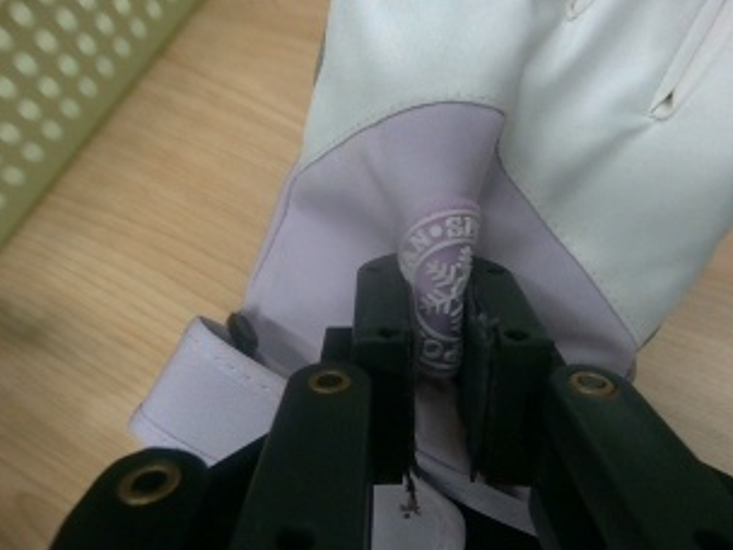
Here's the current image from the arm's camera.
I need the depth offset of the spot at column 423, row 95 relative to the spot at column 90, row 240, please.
Roughly -17.1 cm.
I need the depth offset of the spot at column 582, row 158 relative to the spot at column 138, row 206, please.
Roughly -16.3 cm.
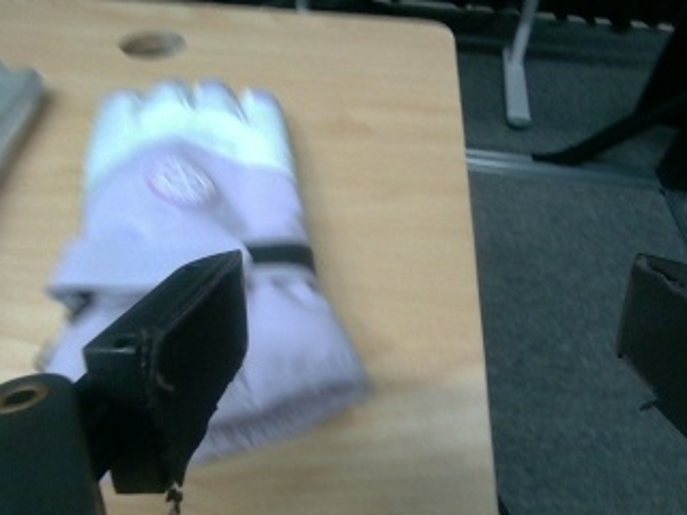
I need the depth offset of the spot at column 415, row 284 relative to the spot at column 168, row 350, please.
Roughly 15.7 cm.
